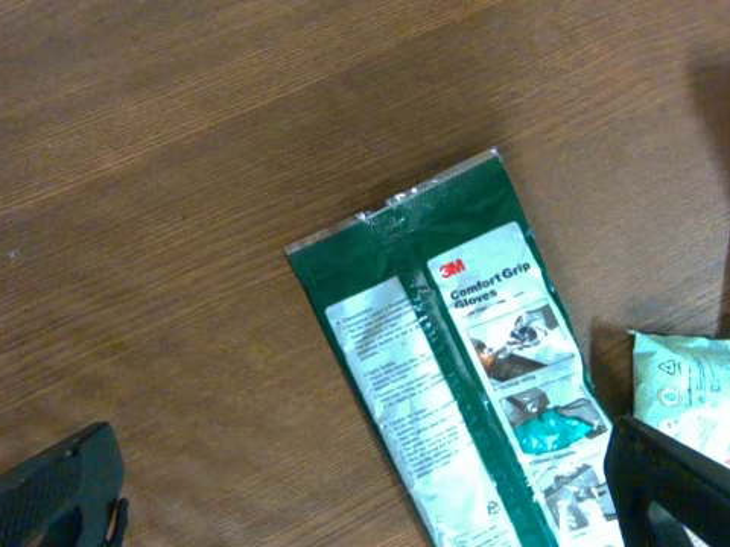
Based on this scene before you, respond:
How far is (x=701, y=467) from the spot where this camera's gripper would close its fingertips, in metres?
0.057

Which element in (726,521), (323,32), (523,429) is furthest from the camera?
(323,32)

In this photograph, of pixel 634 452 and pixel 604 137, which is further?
pixel 604 137

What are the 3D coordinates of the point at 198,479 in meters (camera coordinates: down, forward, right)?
(0.128, 0.305, -0.103)

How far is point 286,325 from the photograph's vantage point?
31.2cm

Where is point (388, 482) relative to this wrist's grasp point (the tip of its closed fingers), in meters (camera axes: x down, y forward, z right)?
(0.099, 0.218, 0.016)

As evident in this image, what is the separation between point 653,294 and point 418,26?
0.238 metres

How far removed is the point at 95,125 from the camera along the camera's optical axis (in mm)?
307

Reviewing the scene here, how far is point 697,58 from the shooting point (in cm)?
33.9

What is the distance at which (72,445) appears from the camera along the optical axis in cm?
8.1

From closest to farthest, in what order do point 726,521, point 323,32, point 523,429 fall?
point 726,521
point 523,429
point 323,32

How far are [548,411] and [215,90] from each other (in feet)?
0.942

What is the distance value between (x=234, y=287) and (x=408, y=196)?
12.2cm

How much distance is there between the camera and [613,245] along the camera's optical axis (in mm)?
330

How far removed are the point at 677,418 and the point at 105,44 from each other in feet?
1.378

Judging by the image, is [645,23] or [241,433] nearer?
[241,433]

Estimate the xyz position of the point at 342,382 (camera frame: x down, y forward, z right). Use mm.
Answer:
(69, 314, -14)

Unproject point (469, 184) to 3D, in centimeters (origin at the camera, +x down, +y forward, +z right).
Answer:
(-5.5, 30.4, 6.4)

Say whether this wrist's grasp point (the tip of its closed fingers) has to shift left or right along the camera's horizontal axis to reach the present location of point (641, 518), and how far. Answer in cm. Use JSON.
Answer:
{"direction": "right", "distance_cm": 4.8}

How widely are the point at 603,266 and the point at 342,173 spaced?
0.603ft

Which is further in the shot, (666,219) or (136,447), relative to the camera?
(666,219)

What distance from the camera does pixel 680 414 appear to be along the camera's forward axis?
29.1 centimetres

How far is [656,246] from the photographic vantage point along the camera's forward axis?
333 millimetres

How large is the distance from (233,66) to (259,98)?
0.086 feet

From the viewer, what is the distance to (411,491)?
304 millimetres

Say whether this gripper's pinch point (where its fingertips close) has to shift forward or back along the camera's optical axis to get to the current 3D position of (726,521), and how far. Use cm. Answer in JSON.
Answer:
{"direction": "back", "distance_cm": 3.0}

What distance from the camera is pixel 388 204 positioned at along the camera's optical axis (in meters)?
0.307
